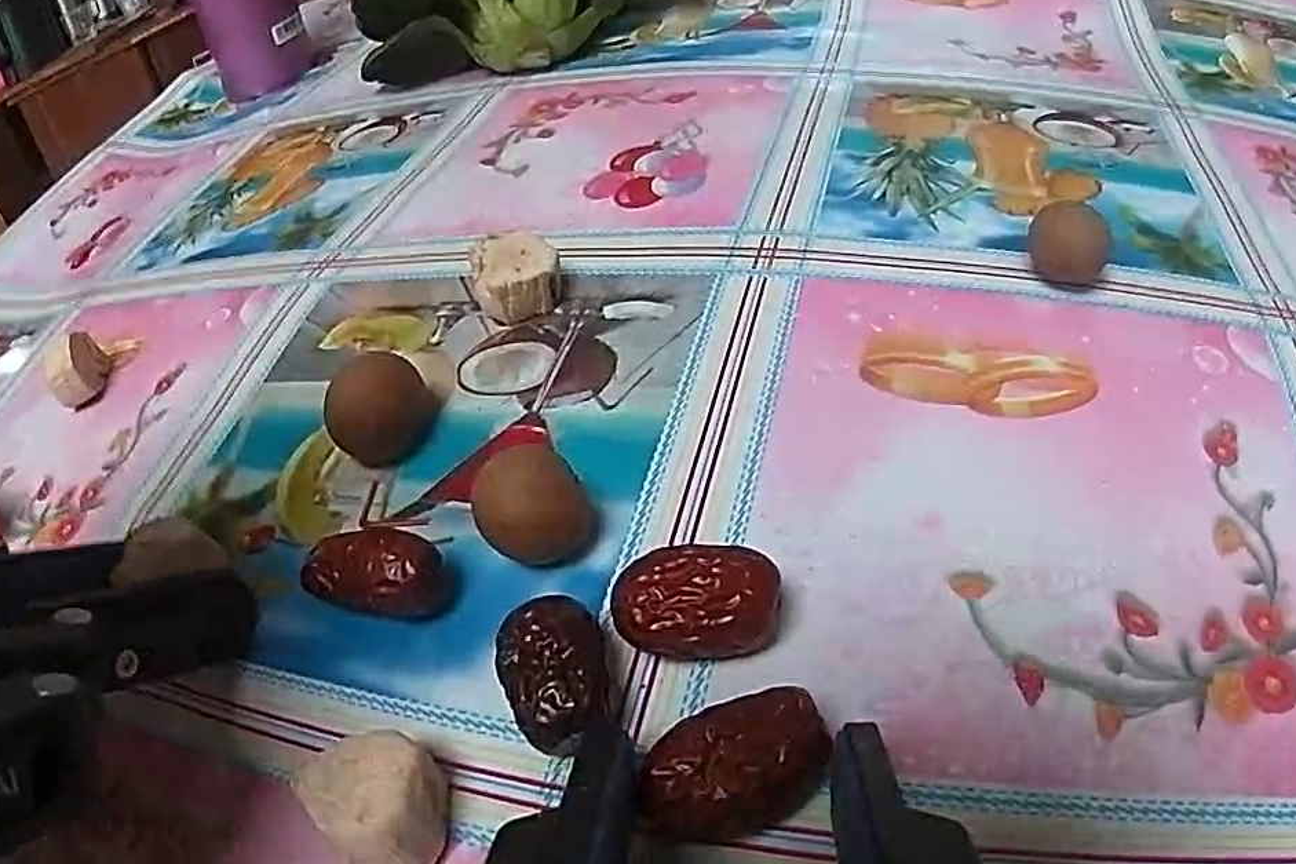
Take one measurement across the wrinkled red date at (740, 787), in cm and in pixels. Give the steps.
Real size ≈ 2.0 cm
Edges: (708, 708), (758, 832)
Apparent size = sqrt((758 - 708)^2 + (832 - 708)^2) = 134 px
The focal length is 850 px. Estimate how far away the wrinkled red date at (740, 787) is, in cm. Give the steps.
Depth = focal length * real size / apparent size = 850 * 2.0 / 134 = 12.7 cm
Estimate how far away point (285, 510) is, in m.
0.177
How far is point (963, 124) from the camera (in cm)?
26.6
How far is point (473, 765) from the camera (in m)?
0.134
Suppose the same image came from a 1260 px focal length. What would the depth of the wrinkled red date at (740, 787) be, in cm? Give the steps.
Depth = focal length * real size / apparent size = 1260 * 2.0 / 134 = 18.8 cm
